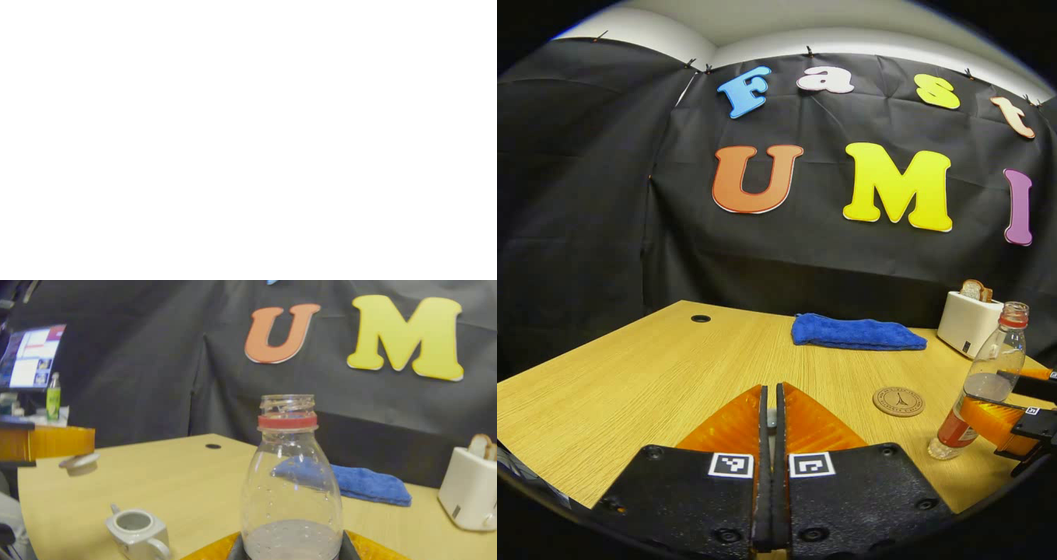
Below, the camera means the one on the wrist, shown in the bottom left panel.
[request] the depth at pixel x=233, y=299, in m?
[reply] 1.141
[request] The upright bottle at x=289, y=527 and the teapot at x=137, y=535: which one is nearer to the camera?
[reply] upright bottle
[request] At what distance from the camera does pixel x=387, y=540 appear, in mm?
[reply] 267
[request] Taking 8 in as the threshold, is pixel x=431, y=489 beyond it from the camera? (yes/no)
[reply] yes
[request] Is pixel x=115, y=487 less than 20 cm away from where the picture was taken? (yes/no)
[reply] no
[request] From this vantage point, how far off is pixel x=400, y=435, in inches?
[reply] 20.7
